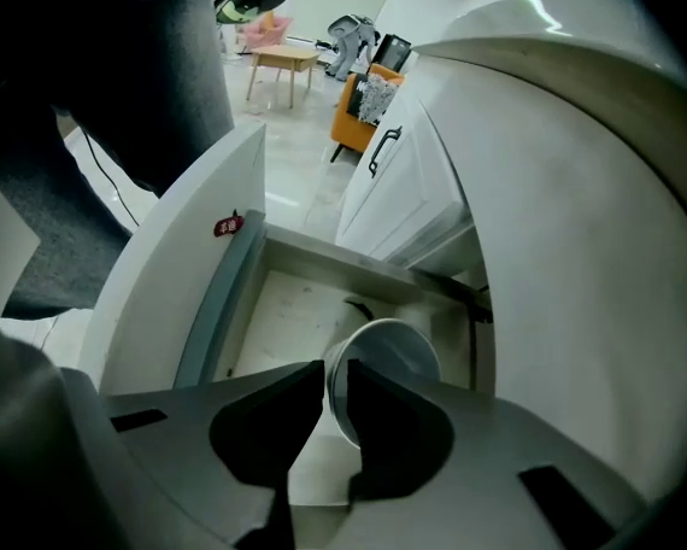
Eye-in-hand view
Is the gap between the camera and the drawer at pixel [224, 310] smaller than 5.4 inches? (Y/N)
Y
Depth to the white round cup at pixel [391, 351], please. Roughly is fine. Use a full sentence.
The white round cup at pixel [391, 351] has a depth from the camera of 5 inches.
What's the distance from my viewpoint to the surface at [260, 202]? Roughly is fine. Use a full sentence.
Seen from the camera, the surface at [260, 202] lies at a depth of 5 inches.
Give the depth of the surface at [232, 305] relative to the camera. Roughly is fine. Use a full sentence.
From where the picture was taken, the surface at [232, 305] is about 4 inches away.
